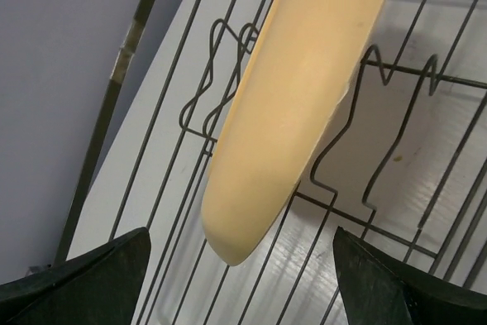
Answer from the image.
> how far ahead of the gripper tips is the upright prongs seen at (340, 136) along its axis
That'd be 12.1 centimetres.
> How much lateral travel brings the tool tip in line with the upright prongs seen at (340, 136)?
My estimate is 7.5 centimetres right.
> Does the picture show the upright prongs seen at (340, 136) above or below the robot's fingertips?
The upright prongs seen at (340, 136) appears above the robot's fingertips in the picture.
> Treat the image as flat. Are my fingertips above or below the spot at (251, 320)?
In the image, the fingertips are above the spot at (251, 320).
